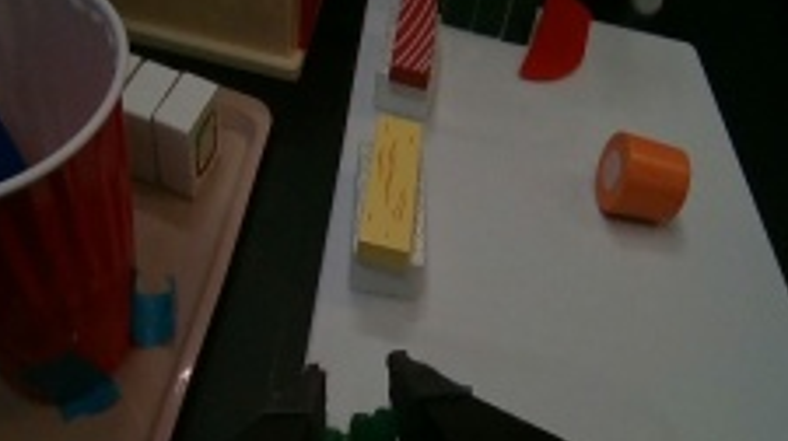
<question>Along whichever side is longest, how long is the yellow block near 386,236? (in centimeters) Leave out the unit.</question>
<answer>7.0</answer>
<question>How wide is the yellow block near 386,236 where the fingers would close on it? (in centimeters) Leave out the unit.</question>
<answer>2.6</answer>
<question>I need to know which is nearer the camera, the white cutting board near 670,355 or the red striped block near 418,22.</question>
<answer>white cutting board</answer>
